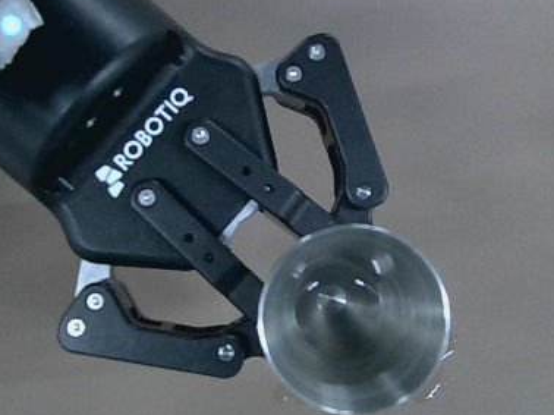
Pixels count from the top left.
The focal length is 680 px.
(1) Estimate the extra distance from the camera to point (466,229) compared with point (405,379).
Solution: ~25.0 cm
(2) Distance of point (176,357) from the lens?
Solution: ~21.4 cm
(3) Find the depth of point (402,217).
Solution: ~42.5 cm
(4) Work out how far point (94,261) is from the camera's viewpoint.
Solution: ~22.1 cm
